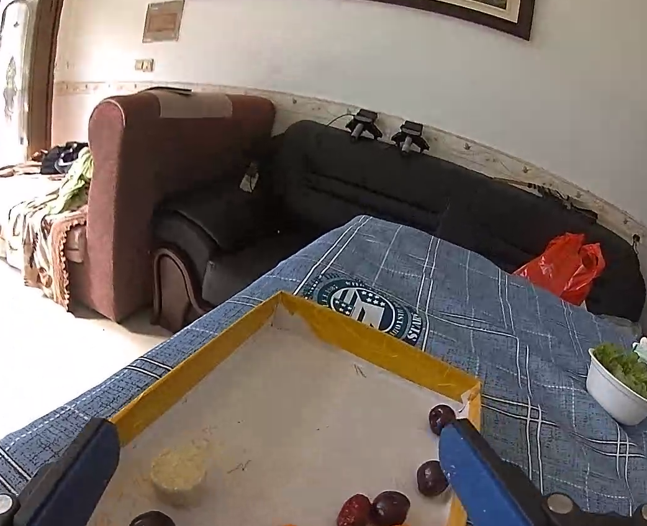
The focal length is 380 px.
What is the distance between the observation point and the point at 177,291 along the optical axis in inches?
55.46

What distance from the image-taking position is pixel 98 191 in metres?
1.19

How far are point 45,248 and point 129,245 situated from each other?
48.3 centimetres

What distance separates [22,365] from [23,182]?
1.17 metres

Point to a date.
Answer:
(354, 513)

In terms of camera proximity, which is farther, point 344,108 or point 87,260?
point 344,108

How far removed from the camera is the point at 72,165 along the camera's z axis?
1.75 metres

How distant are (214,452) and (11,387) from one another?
1298mm

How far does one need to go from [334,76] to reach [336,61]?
79 mm

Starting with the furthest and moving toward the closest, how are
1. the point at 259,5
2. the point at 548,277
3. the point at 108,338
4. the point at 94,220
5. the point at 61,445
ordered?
the point at 259,5 → the point at 108,338 → the point at 94,220 → the point at 548,277 → the point at 61,445

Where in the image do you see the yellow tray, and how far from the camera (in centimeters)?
(195, 382), 28.9 centimeters

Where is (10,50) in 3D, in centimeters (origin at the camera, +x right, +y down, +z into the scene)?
(-225.7, -174.3, 181.8)

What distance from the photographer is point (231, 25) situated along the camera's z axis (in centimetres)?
184.7

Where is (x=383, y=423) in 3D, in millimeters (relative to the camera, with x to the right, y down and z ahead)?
(56, 141, 317)

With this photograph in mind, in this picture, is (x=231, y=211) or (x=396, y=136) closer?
(x=231, y=211)

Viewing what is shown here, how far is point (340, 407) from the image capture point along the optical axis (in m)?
0.32

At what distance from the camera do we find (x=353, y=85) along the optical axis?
5.790 feet

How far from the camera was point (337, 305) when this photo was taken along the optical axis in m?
0.48

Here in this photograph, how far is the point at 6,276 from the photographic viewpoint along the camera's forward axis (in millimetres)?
1508
